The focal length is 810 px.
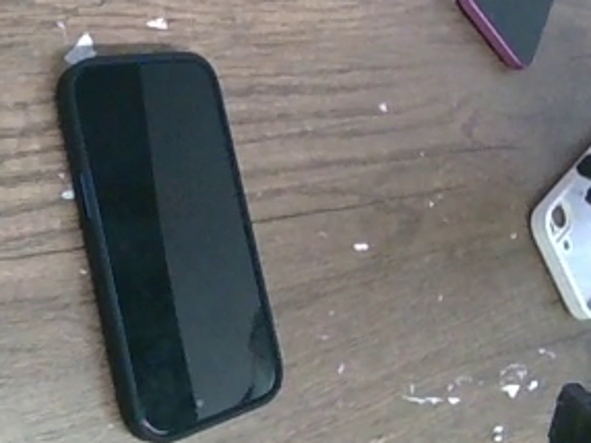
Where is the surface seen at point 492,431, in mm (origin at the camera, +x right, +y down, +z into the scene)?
(101, 109, 455)

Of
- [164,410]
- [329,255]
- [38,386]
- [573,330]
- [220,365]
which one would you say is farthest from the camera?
[573,330]

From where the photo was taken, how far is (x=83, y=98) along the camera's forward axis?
30.5cm

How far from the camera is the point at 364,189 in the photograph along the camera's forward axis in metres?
0.418

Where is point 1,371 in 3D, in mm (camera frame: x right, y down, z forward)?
(-104, 53, 280)

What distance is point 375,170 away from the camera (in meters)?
0.426

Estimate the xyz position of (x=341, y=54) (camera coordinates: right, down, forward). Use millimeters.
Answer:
(23, -86, 422)

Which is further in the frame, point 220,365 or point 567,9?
point 567,9

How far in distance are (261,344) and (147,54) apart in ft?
0.427

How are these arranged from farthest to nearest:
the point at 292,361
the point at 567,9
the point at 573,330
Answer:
1. the point at 567,9
2. the point at 573,330
3. the point at 292,361

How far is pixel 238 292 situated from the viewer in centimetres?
34.3

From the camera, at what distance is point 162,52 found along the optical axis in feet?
1.092

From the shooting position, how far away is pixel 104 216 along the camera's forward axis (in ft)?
1.001

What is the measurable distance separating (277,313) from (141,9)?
14.7cm

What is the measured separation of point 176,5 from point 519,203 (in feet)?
0.826

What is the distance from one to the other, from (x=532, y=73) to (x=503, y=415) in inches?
8.42

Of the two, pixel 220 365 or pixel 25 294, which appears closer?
pixel 25 294

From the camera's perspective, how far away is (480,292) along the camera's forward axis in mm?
467

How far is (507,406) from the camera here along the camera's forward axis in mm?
466

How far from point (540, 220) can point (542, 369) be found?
0.279 ft

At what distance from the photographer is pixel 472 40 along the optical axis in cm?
50.0

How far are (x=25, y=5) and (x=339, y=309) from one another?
20.0cm
